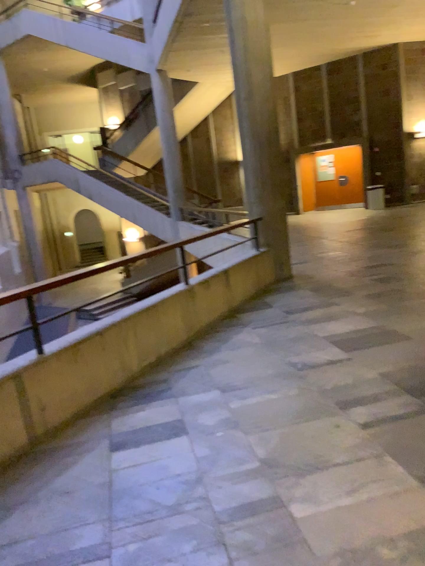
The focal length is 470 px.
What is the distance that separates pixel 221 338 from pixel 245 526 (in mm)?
2376

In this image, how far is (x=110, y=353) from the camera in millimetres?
3559

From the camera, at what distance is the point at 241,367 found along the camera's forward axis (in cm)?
357

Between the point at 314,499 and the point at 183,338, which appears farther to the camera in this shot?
the point at 183,338

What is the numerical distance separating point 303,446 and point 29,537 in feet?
4.43

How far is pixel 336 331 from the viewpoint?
13.3 ft

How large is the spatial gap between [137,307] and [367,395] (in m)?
1.93

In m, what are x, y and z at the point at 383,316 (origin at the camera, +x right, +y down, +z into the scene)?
(1.56, 0.36, 4.28)

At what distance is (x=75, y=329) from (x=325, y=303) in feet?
8.63

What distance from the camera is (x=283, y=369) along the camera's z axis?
11.3 ft

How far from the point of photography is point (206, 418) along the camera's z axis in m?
2.87

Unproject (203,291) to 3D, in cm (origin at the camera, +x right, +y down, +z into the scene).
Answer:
(-8, 15, 481)

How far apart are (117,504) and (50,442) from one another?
0.84 m

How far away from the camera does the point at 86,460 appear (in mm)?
2576

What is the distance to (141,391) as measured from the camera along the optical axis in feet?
11.0

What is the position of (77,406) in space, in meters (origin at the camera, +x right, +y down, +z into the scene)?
(-0.92, 0.89, 3.21)

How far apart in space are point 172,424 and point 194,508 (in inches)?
31.1

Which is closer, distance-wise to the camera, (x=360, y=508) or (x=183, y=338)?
(x=360, y=508)

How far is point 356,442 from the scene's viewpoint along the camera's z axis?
242cm

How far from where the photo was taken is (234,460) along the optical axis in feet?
7.89
